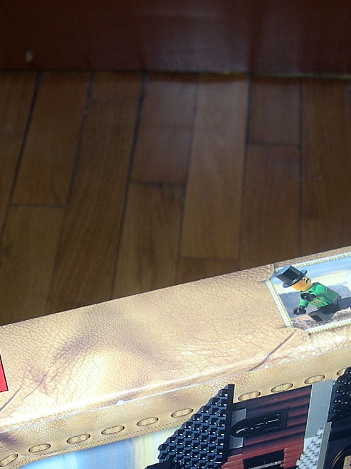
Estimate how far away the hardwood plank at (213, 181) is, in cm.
105.7
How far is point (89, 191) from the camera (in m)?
1.028
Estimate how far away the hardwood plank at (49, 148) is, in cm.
108.2
